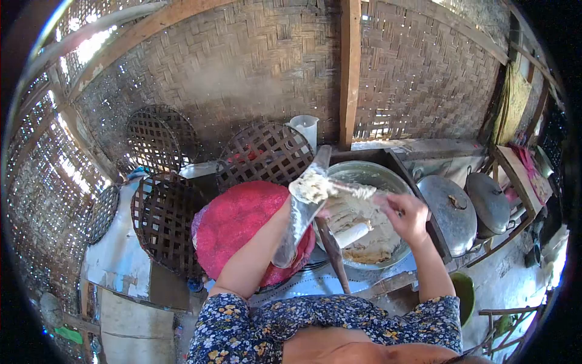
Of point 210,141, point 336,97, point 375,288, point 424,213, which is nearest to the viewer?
point 424,213

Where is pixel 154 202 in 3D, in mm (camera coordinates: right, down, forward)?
(-477, 68, 519)

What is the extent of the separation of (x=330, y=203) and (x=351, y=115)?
35.5cm

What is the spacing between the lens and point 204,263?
450mm

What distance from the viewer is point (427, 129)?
87.5cm

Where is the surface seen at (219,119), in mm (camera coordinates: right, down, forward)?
(-307, -273, 726)

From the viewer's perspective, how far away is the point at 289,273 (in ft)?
1.387

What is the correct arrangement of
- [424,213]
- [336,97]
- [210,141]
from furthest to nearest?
[210,141], [336,97], [424,213]

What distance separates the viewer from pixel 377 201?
1.122ft

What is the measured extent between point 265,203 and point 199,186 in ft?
1.293

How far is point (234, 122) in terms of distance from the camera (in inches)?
29.69

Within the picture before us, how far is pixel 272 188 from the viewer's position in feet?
1.998

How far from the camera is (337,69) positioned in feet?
1.988

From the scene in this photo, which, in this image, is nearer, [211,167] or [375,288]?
[375,288]

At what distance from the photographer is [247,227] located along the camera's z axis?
1.709 ft

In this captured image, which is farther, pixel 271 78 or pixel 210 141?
pixel 210 141

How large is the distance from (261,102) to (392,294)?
4.866 ft

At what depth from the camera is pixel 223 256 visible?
46.4cm

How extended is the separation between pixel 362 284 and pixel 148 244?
71.8 centimetres

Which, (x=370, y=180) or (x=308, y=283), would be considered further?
(x=370, y=180)

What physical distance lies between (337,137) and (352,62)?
1.325 feet

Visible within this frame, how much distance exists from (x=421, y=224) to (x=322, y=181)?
8.73 inches

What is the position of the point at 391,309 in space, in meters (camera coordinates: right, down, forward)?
(0.732, 0.923, 0.981)
